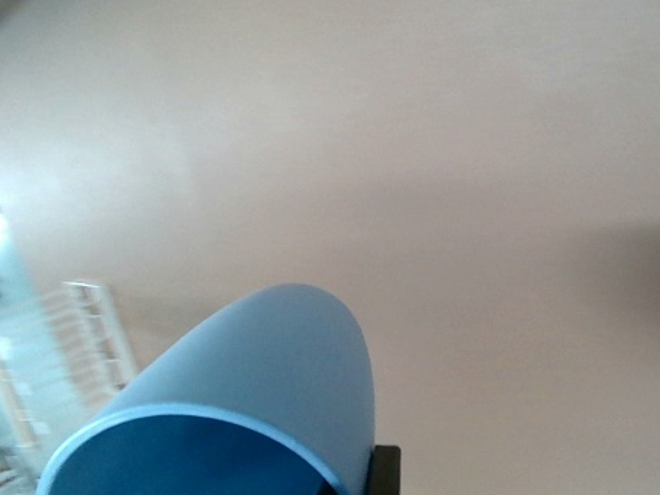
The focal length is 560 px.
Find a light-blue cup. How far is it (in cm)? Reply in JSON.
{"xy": [153, 455], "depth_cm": 17.2}
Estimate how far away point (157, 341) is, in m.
0.875
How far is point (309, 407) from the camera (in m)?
0.131
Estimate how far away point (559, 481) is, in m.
0.460
